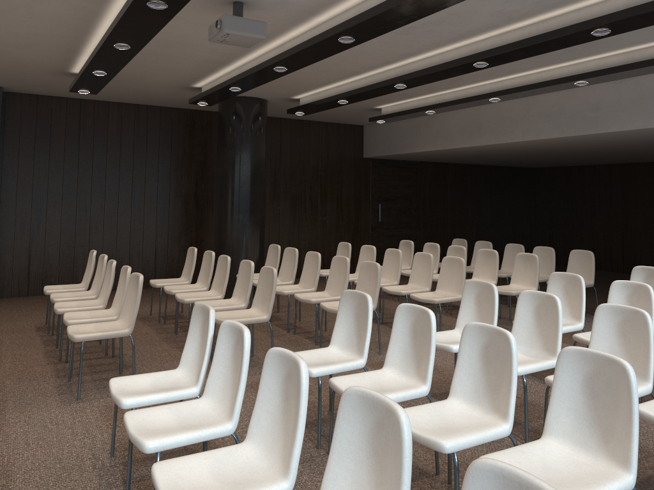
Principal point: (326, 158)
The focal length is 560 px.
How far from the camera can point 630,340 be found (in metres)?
3.52

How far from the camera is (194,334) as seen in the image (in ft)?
11.5

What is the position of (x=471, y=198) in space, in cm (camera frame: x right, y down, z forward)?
(347, 97, 1349)

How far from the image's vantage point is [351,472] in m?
1.92

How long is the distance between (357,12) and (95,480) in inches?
144

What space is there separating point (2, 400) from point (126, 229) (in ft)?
17.4

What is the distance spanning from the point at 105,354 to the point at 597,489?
4.73 m

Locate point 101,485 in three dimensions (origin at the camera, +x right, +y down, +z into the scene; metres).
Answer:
(-1.21, 1.76, 3.01)

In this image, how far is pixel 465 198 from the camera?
13.4 metres

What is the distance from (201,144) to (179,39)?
4.63 meters

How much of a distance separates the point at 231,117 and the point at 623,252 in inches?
369

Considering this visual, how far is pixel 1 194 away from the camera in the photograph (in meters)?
8.53

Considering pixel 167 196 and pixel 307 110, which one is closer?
pixel 307 110

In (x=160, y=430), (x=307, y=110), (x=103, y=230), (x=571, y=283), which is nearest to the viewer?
(x=160, y=430)

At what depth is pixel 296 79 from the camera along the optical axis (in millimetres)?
7500

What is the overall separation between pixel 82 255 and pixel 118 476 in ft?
21.6

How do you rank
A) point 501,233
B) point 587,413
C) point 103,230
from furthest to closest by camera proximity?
point 501,233
point 103,230
point 587,413

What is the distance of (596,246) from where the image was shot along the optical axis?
43.0 feet

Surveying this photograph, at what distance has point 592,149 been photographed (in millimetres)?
9508

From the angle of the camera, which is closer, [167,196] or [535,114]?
[535,114]

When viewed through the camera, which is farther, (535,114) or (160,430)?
(535,114)

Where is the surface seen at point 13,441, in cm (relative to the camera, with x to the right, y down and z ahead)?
(-197, 178, 352)

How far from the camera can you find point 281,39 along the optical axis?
565cm
